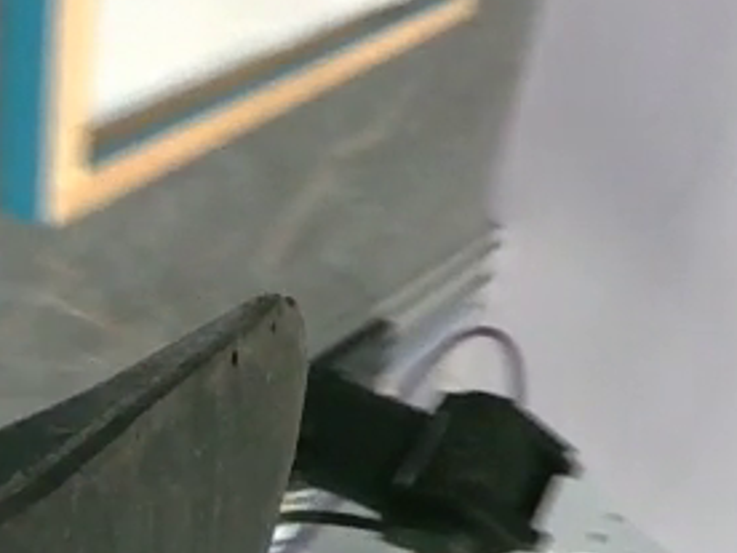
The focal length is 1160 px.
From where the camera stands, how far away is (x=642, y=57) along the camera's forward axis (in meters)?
0.858

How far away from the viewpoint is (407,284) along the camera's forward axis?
810 mm

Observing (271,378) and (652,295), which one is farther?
(652,295)

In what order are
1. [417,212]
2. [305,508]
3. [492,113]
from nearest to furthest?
[305,508] → [417,212] → [492,113]

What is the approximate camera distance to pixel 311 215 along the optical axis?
2.061 feet

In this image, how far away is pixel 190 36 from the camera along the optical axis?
0.459 meters

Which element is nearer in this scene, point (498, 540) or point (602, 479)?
point (498, 540)

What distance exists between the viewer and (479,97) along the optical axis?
805mm

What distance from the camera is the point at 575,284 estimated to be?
0.942 meters

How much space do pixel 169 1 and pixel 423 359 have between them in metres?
0.497

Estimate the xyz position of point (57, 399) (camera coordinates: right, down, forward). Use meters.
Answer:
(-0.113, 0.045, 0.482)

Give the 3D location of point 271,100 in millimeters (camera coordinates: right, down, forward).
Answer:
(-40, -75, 509)

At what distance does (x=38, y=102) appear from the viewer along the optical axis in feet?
1.255

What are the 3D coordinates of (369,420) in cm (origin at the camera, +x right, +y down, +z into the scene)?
(0.4, 7.8, 66.3)

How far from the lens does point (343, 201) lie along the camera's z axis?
0.656 metres

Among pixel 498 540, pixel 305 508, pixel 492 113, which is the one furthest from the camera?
pixel 492 113

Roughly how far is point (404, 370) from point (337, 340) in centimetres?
13.7

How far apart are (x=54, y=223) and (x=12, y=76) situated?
0.227 ft

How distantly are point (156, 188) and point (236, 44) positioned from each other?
66 mm

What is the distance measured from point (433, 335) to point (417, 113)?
0.770 feet

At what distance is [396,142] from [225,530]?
1.909 feet

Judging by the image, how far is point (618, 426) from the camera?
3.167 ft

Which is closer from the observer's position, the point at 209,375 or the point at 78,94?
the point at 209,375
